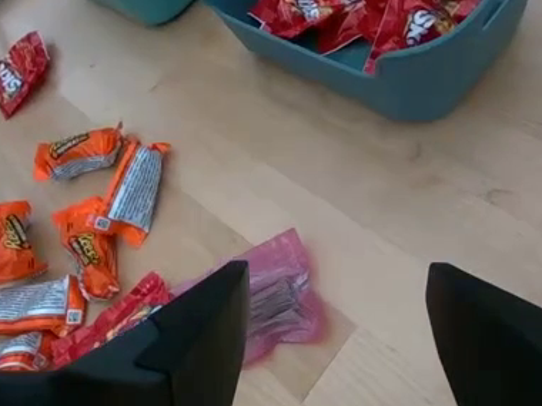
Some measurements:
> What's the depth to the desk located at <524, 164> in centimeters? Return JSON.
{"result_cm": 24.1}
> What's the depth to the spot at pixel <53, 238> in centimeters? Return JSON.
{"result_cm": 34.4}
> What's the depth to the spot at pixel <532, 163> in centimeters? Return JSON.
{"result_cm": 24.0}
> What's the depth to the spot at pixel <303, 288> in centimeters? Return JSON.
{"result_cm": 25.3}
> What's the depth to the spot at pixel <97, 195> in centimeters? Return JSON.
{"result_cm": 34.7}
